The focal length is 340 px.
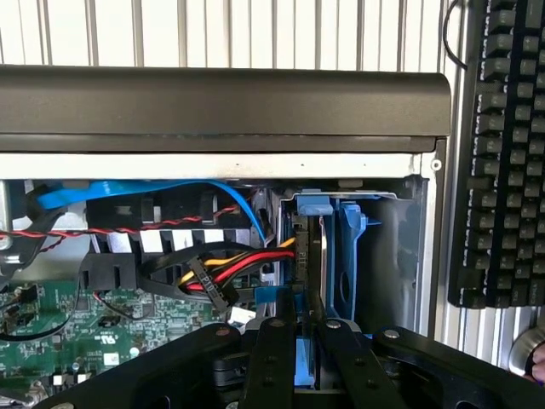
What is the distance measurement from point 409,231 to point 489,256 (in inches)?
6.95

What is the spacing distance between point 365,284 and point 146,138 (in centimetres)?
16.6

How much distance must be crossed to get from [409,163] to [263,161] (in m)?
0.07

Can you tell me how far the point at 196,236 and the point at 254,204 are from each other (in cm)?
4.5

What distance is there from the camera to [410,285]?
0.18 metres

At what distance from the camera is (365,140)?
148 mm

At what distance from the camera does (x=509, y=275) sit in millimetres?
307

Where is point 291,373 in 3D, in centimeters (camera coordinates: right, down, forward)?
(0.5, 3.9, 7.9)

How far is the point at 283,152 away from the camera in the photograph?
0.15 meters

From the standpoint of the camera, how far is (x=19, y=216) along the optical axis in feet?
0.52

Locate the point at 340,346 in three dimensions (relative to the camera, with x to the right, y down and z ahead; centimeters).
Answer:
(1.9, 3.9, 9.4)

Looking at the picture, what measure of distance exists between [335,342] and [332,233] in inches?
4.39

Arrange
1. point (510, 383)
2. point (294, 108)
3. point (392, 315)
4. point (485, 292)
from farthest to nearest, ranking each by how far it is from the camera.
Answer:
1. point (485, 292)
2. point (392, 315)
3. point (294, 108)
4. point (510, 383)

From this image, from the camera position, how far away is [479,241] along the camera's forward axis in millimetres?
300

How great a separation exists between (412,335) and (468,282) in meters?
0.26

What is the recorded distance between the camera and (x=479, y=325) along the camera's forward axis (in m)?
0.35

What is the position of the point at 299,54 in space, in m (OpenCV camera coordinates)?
(0.025, -0.143, 0.311)

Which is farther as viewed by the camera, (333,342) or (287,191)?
(287,191)

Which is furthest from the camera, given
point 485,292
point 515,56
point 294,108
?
point 485,292

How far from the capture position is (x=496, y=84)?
0.30 metres

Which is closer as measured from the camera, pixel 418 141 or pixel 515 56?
pixel 418 141

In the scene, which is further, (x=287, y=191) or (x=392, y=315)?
(x=392, y=315)

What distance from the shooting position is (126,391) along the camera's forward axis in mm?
74
